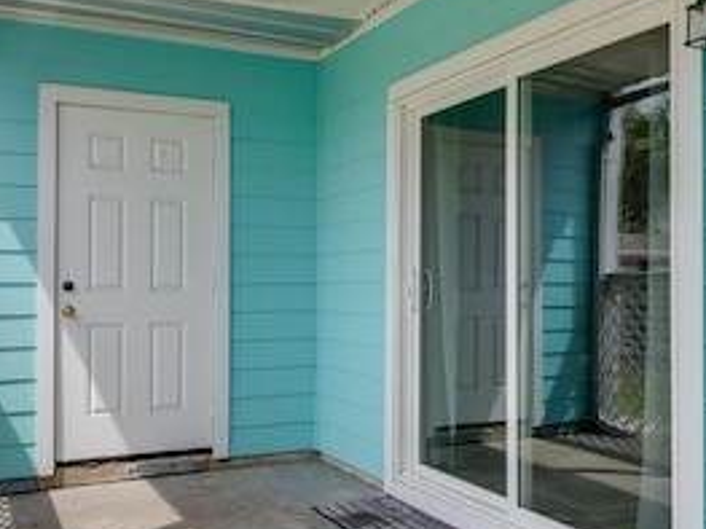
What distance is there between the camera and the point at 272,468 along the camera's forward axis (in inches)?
182

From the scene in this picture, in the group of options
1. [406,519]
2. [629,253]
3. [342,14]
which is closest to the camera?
[629,253]

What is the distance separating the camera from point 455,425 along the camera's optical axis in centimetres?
381

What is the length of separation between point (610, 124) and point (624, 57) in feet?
0.77

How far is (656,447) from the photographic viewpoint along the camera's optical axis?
2705mm

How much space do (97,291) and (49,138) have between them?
85 cm

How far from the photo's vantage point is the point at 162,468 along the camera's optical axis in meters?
4.41

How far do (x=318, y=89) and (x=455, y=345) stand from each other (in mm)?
1945

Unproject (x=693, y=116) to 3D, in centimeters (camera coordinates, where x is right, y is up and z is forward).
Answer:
(103, 45, 251)

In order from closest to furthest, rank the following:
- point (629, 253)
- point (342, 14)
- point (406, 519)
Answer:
point (629, 253)
point (406, 519)
point (342, 14)

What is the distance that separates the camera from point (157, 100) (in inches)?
176

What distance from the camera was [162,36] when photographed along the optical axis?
4.47 metres

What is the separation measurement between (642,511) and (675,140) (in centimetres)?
124

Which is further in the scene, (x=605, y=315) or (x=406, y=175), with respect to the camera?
(x=406, y=175)

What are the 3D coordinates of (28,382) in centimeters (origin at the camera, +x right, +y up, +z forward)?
(-170, -62, 413)

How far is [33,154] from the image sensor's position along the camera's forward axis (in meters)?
4.15

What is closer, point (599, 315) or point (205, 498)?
point (599, 315)

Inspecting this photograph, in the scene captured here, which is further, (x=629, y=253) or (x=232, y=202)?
(x=232, y=202)

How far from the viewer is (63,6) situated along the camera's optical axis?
4.06m

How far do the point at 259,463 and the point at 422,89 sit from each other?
91.0 inches

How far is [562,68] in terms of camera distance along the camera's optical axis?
3.16 m

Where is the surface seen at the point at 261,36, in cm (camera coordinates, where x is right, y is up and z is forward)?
(-53, 131, 464)

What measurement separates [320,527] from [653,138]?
2120 mm
